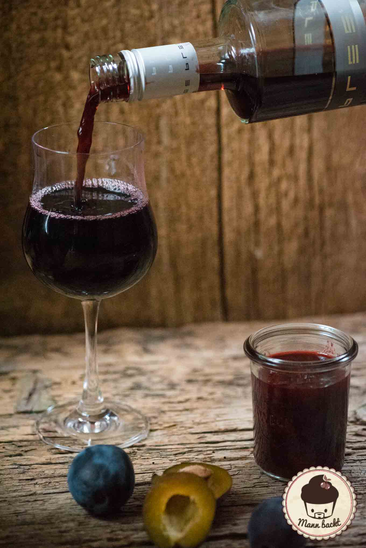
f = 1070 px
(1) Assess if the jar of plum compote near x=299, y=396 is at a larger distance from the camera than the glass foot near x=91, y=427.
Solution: Nope.
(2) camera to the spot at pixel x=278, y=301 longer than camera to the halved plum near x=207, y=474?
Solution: Yep.
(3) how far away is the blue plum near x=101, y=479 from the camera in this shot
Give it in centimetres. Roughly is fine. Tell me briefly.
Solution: 58 centimeters.
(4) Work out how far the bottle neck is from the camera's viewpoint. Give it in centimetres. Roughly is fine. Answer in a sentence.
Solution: The camera is 58 centimeters from the bottle neck.
